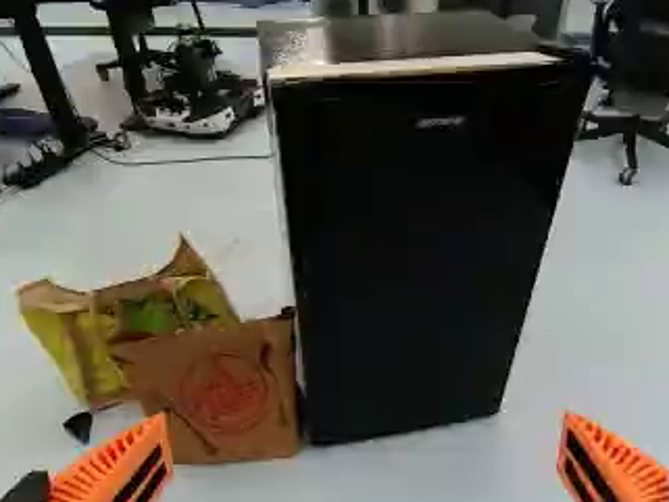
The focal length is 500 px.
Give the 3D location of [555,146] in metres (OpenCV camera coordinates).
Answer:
(0.340, -0.157, 0.774)

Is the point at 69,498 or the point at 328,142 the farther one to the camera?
the point at 328,142

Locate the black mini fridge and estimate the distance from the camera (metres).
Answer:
[413, 259], 0.841 metres

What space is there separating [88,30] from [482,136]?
15.851ft

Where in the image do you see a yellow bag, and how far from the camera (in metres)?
[88,348], 1.198 metres

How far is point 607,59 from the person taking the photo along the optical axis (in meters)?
2.269

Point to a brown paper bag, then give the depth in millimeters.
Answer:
(217, 394), 1023 millimeters

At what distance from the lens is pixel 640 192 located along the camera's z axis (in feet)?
6.725

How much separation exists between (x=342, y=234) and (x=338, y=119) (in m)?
0.176

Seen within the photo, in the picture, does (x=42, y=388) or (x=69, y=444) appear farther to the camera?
(x=42, y=388)

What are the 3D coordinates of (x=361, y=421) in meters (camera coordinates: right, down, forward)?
(0.061, 0.378, 1.057)

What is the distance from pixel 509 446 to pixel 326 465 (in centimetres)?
42.0

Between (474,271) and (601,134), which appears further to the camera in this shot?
(601,134)

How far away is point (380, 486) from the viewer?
100.5 centimetres

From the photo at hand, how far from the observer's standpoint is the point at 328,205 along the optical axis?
0.759 m

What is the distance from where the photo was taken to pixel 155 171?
2350 millimetres

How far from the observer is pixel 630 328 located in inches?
54.29

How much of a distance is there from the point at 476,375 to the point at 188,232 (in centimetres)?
125.4

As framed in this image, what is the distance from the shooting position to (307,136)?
701 mm

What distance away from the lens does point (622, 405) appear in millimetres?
1149
